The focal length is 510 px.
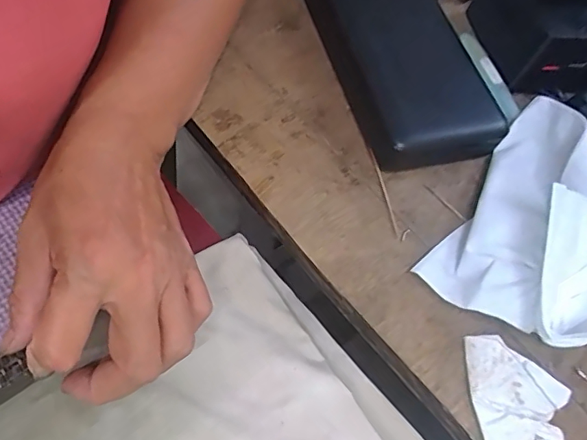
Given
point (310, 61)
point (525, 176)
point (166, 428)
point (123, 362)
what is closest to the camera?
point (123, 362)

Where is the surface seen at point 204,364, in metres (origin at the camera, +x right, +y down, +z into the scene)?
(-0.044, 0.070, 0.245)

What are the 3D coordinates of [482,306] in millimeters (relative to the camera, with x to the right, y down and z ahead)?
(86, 40, 247)

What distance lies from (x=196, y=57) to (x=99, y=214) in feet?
0.374

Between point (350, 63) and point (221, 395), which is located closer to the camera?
point (221, 395)

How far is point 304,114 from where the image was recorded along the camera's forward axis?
300 millimetres

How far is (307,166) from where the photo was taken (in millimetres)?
284

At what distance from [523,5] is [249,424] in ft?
0.927

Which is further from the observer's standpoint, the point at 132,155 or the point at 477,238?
the point at 477,238

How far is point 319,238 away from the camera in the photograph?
265mm

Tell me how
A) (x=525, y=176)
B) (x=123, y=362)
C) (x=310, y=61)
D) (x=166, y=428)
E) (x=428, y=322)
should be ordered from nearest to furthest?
(x=123, y=362) → (x=166, y=428) → (x=428, y=322) → (x=525, y=176) → (x=310, y=61)

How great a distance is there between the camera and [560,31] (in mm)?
300

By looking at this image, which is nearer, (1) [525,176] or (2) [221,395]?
(2) [221,395]

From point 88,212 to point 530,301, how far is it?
0.204 metres

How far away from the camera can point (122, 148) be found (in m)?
0.233

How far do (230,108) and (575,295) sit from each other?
7.93 inches

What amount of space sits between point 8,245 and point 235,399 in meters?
0.145

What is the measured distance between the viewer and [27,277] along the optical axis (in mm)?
220

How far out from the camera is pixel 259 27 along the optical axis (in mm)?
328

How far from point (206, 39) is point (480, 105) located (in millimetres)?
157

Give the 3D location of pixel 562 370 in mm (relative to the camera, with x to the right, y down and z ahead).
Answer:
(126, 71, 258)

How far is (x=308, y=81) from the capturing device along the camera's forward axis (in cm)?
31.4

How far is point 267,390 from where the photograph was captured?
0.811 feet
